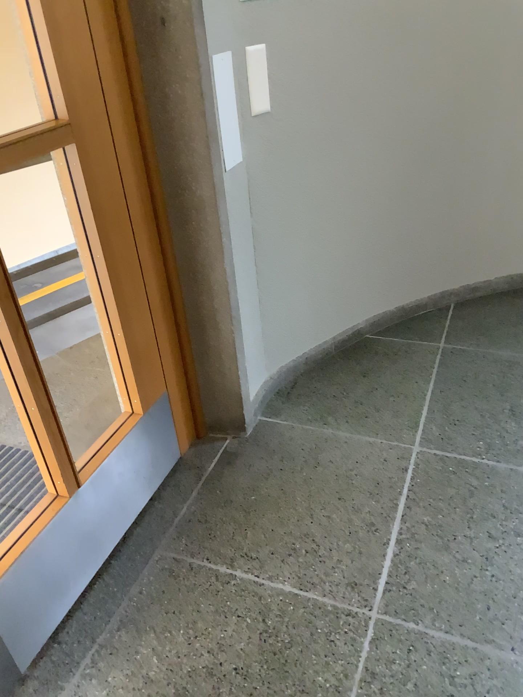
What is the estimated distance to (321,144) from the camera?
221cm

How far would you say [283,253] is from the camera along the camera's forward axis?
2277 mm

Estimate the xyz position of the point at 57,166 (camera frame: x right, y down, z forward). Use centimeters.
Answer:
(-53, -46, 151)

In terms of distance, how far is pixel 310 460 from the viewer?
2.09 meters

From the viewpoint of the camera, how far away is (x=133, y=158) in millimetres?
1661

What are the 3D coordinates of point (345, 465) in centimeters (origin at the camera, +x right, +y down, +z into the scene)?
(30, 44, 205)

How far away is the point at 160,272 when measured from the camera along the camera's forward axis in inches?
73.9

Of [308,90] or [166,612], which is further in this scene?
[308,90]

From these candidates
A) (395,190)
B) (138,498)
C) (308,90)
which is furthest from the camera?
(395,190)

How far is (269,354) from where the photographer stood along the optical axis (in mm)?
2416

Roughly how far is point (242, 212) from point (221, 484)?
96 cm

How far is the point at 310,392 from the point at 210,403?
1.57 feet

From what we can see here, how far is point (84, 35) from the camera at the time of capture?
140 cm

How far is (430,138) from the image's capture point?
251 centimetres

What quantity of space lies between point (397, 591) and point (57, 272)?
1923mm

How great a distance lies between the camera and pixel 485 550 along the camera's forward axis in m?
1.69

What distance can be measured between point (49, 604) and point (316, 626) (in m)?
0.72

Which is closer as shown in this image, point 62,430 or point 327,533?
point 327,533

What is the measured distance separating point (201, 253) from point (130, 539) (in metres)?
0.94

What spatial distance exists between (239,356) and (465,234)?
1.46 m

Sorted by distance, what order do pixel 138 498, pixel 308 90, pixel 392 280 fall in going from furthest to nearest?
pixel 392 280
pixel 308 90
pixel 138 498

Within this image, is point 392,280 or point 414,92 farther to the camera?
point 392,280

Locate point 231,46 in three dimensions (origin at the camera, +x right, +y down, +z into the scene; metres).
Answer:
(-0.09, -0.90, 1.77)
